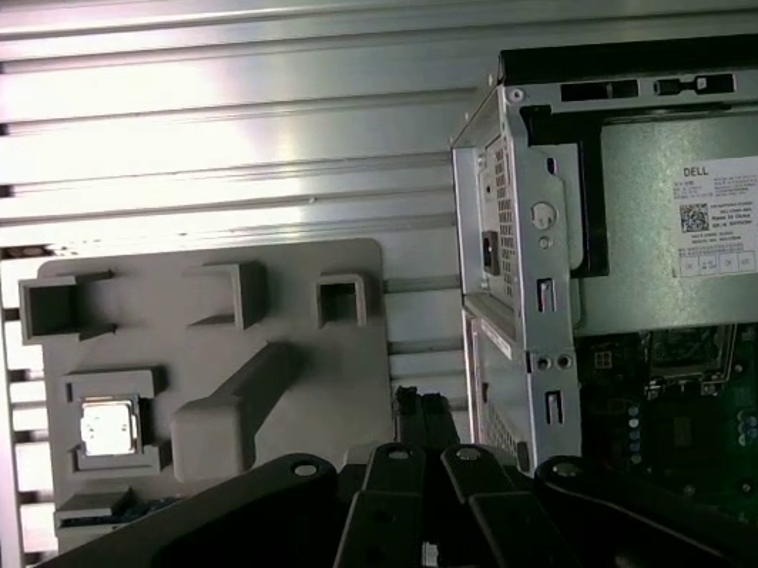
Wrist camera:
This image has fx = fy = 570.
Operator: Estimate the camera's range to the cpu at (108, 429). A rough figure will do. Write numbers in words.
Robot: Thirty-four centimetres
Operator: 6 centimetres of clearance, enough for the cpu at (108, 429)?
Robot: Yep
